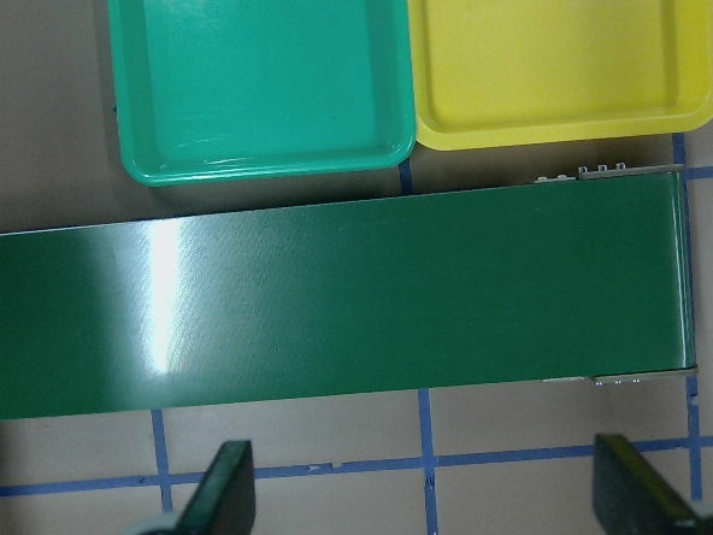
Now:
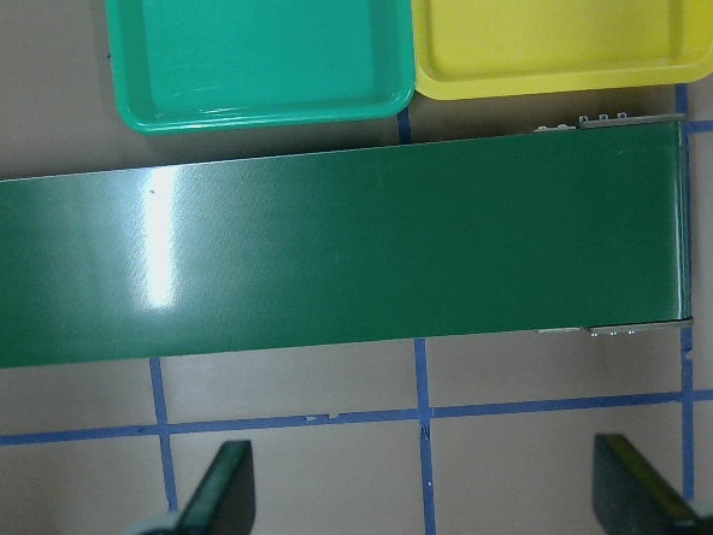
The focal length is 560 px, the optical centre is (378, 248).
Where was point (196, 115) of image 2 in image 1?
[201, 165]
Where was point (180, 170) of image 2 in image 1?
[187, 222]
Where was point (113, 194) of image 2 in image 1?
[119, 247]
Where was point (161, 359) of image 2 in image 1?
[163, 410]
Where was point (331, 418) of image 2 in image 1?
[334, 467]
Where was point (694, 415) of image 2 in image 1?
[701, 461]
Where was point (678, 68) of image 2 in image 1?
[675, 117]
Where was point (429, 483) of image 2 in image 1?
[434, 533]
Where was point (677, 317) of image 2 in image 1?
[682, 365]
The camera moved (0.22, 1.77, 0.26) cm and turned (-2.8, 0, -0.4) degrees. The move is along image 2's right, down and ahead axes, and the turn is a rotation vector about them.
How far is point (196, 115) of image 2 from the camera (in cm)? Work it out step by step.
Same point in image 1: (201, 165)
Lens distortion: small
Corrected for the turn = (201, 165) rotated by (2.8, 0, 0.4) degrees = (200, 136)
Parallax in y = 136 − 115 = 21 px
Pixels from centre = 136 − 248 = -112 px
Depth = (focal length × move down − pixels from centre × move ahead) ÷ parallax = (560 × 1.77 − (-112) × 0.26) ÷ 21 = (991.2 − (-29.12)) ÷ 21 = 1020.32 ÷ 21 = 48.6 cm
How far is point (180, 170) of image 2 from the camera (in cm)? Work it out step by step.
Same point in image 1: (187, 222)
Lens distortion: small
Corrected for the turn = (187, 222) rotated by (2.8, 0, 0.4) degrees = (187, 193)
Parallax in y = 193 − 170 = 23 px
Pixels from centre = 193 − 248 = -55 px
Depth = (focal length × move down − pixels from centre × move ahead) ÷ parallax = (560 × 1.77 − (-55) × 0.26) ÷ 23 = (991.2 − (-14.3)) ÷ 23 = 1005.5 ÷ 23 = 43.7 cm
